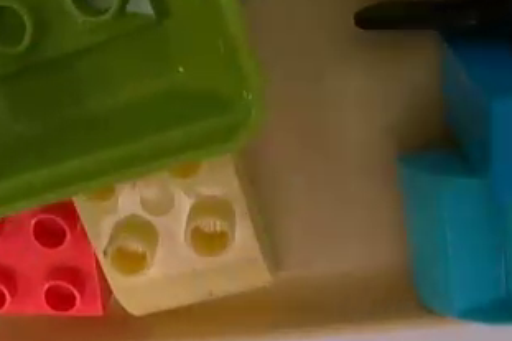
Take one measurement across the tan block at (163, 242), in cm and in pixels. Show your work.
Actual span ≈ 3.2 cm
Edges: (99, 261), (251, 218)
Span in the image = √((251 - 99)² + (261 - 218)²) = 158 px
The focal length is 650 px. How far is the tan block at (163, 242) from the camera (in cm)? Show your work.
Depth = focal length · actual span / span in the image = 650 · 3.2 / 158 = 13.2 cm
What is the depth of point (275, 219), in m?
0.143
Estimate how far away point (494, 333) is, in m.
0.153
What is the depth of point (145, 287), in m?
0.134
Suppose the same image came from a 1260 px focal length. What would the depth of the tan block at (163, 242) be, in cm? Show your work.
Depth = focal length · actual span / span in the image = 1260 · 3.2 / 158 = 25.5 cm
